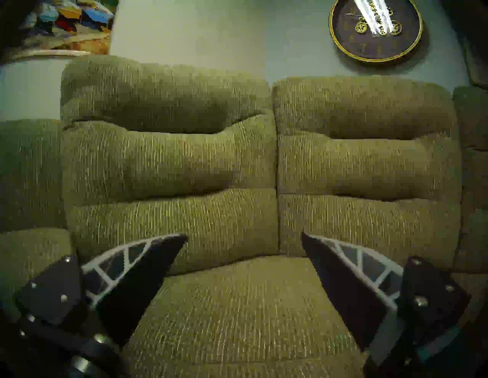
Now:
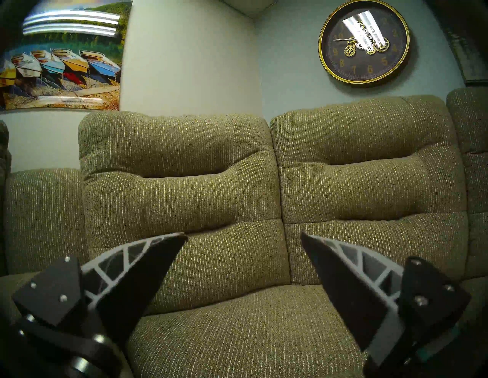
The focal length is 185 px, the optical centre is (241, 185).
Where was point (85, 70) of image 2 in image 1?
[78, 17]
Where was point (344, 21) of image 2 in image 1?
[355, 1]
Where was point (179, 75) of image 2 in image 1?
[176, 26]
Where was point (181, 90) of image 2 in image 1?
[177, 43]
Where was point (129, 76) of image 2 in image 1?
[122, 24]
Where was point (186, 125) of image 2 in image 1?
[182, 76]
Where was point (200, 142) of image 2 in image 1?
[196, 97]
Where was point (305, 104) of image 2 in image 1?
[308, 75]
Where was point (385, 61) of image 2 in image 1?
[396, 45]
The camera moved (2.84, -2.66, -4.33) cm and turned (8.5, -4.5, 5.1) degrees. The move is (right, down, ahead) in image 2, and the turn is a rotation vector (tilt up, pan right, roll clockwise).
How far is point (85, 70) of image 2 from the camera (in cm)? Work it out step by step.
Same point in image 1: (78, 17)
Lens distortion: too large to triangulate
Depth by eye ≈ 77.5 cm
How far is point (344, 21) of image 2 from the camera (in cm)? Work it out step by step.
Same point in image 1: (355, 1)
Lens distortion: too large to triangulate
Depth by eye ≈ 96.6 cm
